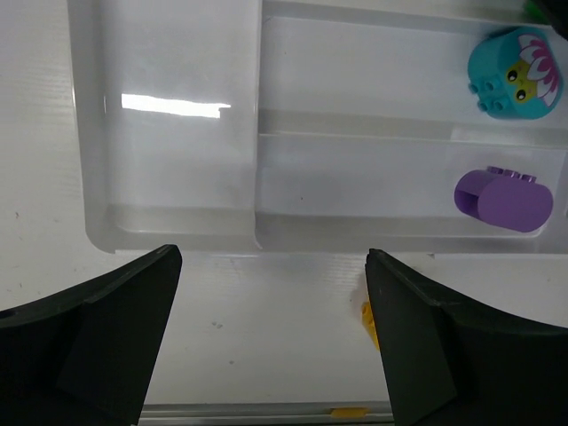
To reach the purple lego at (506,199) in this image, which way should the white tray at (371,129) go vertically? Down.
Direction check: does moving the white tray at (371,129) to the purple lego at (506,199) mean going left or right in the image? Right.
